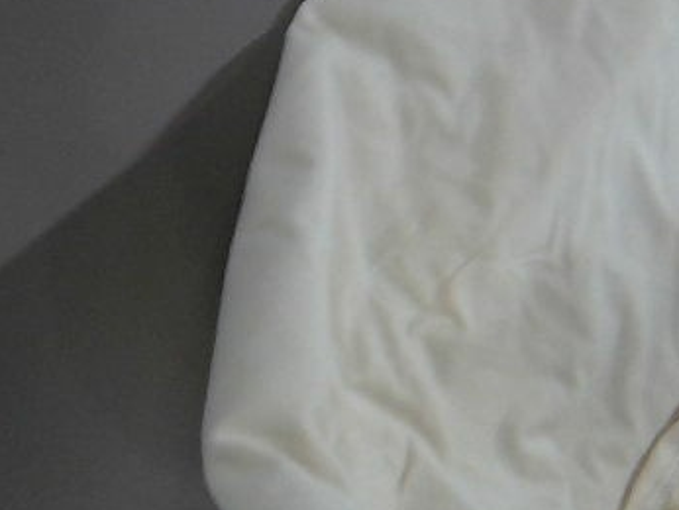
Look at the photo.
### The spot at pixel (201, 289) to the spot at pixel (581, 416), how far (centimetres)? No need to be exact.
roughly 17 cm

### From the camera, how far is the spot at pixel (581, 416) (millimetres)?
It's roughly 365 mm from the lens.

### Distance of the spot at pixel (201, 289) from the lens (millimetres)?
Maybe 294 mm.

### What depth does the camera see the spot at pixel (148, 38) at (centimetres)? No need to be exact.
Roughly 28 cm from the viewpoint.

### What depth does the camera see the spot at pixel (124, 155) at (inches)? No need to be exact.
About 11 in from the camera.

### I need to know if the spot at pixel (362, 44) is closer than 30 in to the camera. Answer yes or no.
yes

